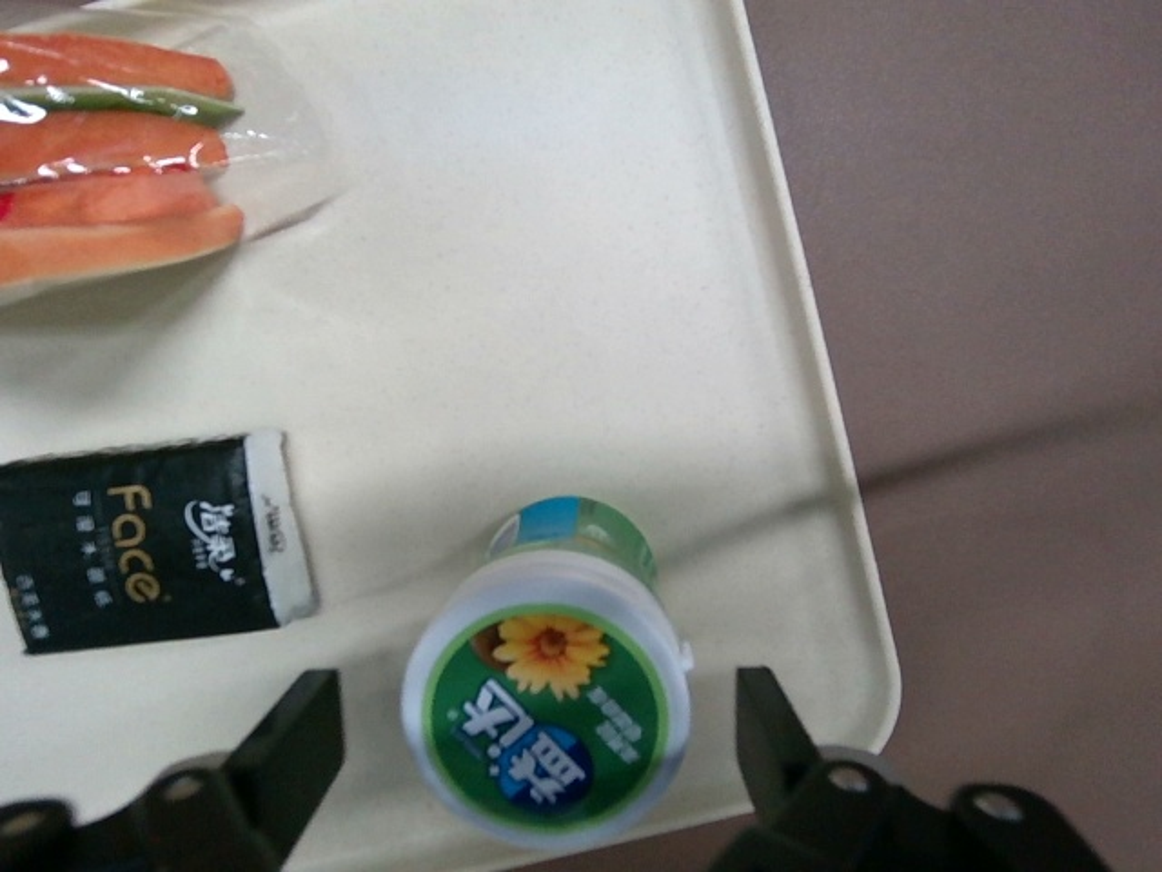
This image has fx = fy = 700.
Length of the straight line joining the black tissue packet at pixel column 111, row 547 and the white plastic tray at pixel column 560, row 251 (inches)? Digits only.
5.7
